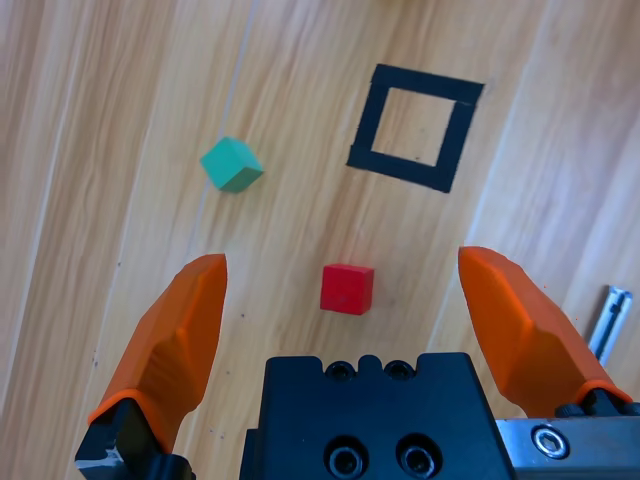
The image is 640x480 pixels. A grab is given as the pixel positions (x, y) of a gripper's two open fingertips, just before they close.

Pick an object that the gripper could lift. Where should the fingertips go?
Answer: [[326, 262], [375, 314]]

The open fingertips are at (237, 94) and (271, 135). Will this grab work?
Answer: No

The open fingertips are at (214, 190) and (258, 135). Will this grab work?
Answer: Yes

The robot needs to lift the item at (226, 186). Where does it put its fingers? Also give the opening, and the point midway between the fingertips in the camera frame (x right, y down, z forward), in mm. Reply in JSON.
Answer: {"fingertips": [[236, 204], [237, 131]], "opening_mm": 78, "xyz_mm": [-88, -81, 423]}

